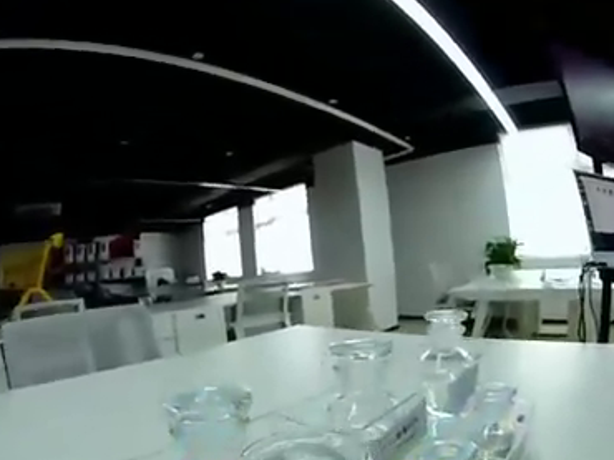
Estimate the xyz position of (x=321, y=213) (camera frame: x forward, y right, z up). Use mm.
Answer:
(4820, 192, 229)

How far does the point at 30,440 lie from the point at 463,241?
16.993ft

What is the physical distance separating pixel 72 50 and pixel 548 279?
3.890 metres

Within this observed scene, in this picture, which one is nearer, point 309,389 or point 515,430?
point 515,430

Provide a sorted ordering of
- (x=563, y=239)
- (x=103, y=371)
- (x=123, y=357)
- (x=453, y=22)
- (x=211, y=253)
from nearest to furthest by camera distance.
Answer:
(x=103, y=371) < (x=123, y=357) < (x=453, y=22) < (x=563, y=239) < (x=211, y=253)

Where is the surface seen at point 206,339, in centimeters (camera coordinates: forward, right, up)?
(228.4, -70.3, -74.2)

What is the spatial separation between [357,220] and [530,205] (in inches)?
95.18

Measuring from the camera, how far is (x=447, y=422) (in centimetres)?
22.9

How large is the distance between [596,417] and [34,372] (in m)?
1.116

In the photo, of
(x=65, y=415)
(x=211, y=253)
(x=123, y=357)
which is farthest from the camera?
(x=211, y=253)

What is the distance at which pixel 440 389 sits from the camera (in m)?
0.243

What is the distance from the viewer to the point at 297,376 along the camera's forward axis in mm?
631

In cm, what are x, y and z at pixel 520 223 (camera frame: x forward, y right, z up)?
(418.7, 289.4, 22.2)

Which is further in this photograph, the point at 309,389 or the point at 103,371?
the point at 103,371

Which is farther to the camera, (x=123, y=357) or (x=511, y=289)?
(x=511, y=289)

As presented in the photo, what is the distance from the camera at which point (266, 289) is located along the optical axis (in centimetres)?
273.9

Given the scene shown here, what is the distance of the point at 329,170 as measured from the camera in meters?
4.761

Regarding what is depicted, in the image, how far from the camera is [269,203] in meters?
5.992

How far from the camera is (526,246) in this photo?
13.452 ft

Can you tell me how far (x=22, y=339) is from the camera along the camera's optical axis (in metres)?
0.633

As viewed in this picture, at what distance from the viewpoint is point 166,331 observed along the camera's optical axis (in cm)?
210.9

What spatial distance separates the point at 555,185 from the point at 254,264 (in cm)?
483.2

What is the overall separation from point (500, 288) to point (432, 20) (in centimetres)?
187.4
